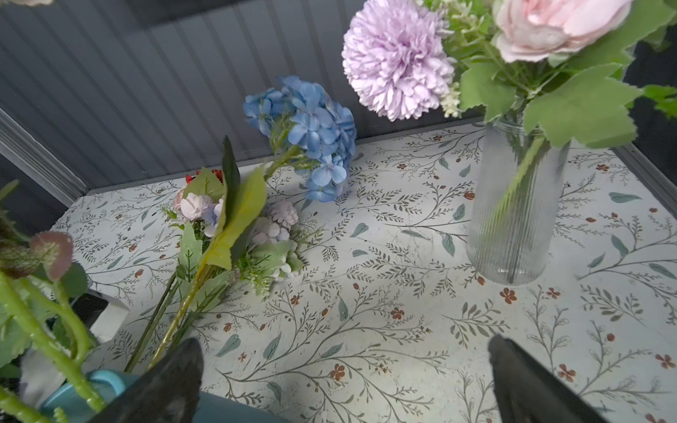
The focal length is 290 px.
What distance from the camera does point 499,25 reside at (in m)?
0.130

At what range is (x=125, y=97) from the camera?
0.597m

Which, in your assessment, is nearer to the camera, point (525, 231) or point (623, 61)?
point (623, 61)

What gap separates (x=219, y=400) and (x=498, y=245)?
0.289 m

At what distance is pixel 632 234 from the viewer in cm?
33.6

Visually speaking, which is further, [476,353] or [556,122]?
[476,353]

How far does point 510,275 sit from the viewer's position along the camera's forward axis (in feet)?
1.089

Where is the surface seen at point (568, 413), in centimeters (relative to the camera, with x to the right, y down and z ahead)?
(5.2, 4.3, 6.8)

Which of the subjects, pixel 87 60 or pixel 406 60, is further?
pixel 87 60

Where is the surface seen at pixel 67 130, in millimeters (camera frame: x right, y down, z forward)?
(-605, -174, 665)

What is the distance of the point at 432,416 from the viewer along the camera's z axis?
291 mm

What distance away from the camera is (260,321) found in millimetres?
404

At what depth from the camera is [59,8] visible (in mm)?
484

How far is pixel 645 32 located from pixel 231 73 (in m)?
0.569

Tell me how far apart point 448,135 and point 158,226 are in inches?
22.93

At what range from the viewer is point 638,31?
0.414 feet

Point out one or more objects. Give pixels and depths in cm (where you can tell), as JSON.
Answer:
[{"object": "blue hydrangea", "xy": [303, 132], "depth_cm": 36.2}, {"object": "ribbed clear glass vase", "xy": [513, 213]}, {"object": "pink-lilac spray", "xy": [270, 231], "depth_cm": 44.0}]

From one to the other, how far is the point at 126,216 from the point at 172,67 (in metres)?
0.311
